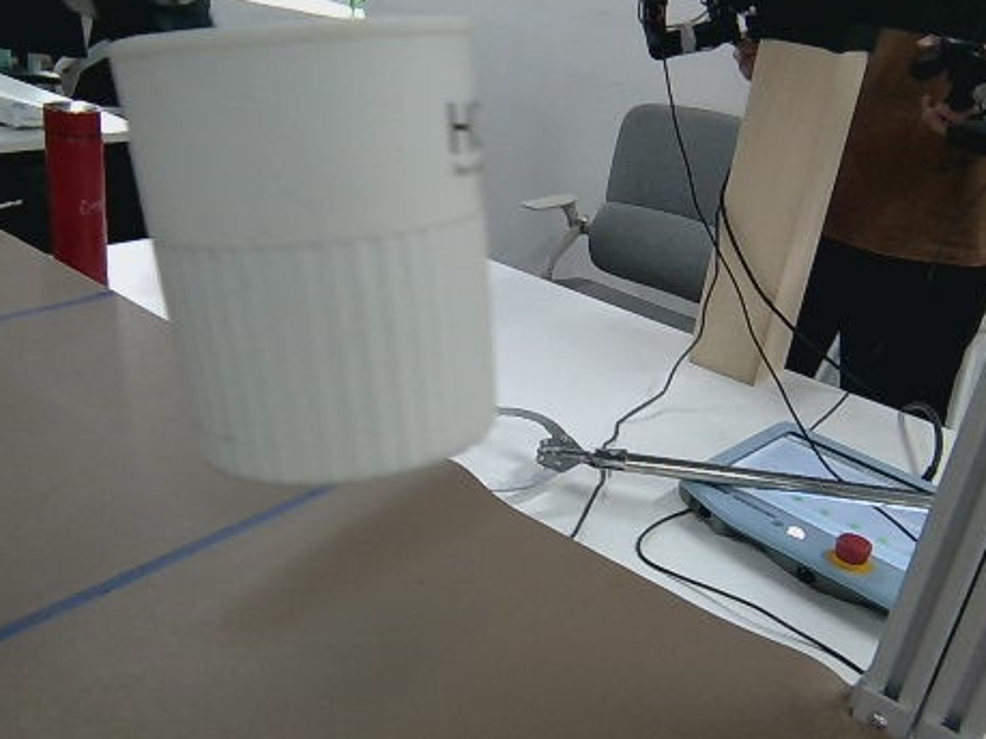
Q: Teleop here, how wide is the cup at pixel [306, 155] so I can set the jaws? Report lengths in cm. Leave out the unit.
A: 7.9
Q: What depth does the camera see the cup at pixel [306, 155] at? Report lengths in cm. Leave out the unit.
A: 21.2
